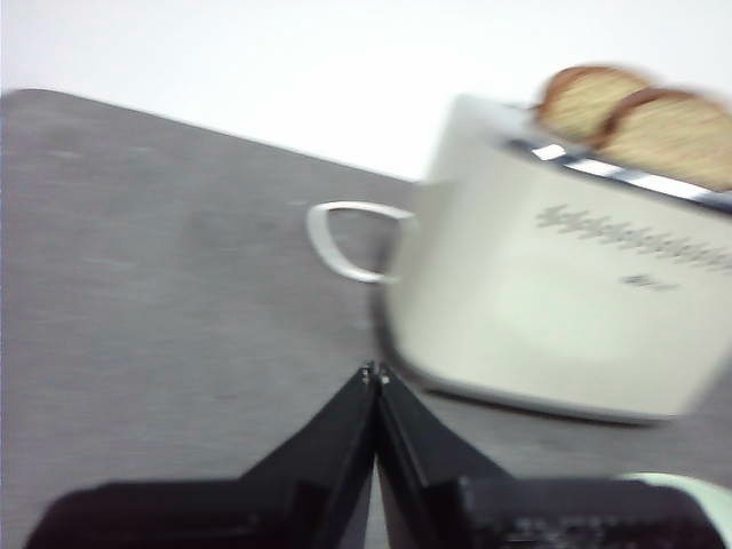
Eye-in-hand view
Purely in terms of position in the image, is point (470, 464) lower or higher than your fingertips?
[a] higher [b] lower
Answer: [b]
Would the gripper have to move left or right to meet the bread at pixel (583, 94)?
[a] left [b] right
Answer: [b]
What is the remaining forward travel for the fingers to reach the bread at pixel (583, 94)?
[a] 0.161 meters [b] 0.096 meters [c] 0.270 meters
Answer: [c]
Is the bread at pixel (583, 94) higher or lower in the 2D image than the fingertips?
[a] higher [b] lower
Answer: [a]
